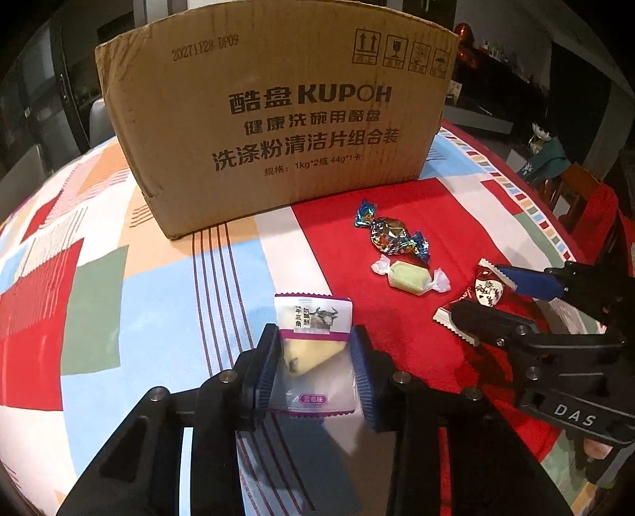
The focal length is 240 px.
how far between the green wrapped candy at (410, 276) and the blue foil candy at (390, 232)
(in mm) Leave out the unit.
32
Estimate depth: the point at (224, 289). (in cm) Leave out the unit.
14.3
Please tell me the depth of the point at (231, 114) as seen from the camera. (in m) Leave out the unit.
0.108
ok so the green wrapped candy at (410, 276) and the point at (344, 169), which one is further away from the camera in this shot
point at (344, 169)
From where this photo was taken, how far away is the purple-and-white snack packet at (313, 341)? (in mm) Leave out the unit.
117
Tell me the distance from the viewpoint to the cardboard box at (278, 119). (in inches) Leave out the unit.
4.8
